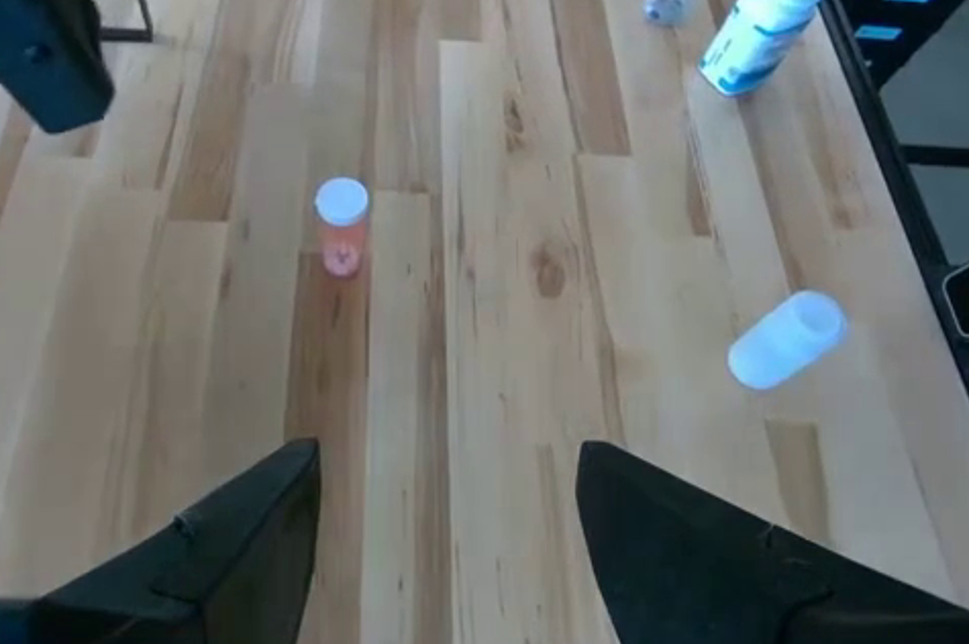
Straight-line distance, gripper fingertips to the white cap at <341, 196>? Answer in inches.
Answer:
10.1 inches
